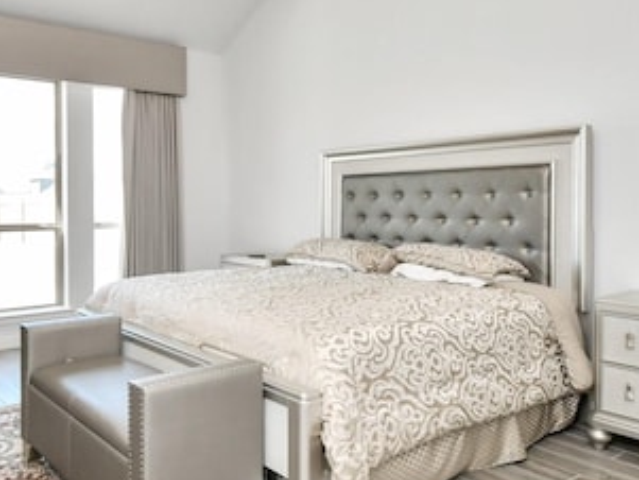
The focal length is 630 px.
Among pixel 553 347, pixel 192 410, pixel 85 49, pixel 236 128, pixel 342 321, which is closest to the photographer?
pixel 192 410

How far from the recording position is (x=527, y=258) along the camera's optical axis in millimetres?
3522

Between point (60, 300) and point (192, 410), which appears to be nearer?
point (192, 410)

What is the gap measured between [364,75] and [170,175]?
1922 millimetres

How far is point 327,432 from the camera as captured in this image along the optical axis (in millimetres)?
2026

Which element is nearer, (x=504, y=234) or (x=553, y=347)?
(x=553, y=347)

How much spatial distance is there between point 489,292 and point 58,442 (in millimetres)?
1940

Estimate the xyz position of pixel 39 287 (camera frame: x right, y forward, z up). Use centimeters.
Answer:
(-226, 482, -38)

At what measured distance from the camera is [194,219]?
219 inches

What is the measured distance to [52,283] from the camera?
4889 millimetres

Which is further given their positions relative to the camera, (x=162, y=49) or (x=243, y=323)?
(x=162, y=49)

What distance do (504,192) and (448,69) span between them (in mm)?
870

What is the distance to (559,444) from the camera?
3100 millimetres

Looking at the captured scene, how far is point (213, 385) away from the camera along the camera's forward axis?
6.25 feet

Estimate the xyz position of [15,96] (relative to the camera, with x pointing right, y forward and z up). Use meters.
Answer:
(-2.35, 4.55, 1.11)

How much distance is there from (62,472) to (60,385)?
31cm

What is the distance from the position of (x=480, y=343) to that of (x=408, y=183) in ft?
5.46

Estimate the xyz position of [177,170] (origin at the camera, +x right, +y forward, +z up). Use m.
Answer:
(-1.26, 5.35, 0.61)

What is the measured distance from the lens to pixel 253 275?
352 cm

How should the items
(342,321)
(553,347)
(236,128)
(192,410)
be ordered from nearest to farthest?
(192,410) → (342,321) → (553,347) → (236,128)

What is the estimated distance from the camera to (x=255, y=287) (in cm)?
303

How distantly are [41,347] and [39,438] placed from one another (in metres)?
0.36

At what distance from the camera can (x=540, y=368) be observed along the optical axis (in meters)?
2.88
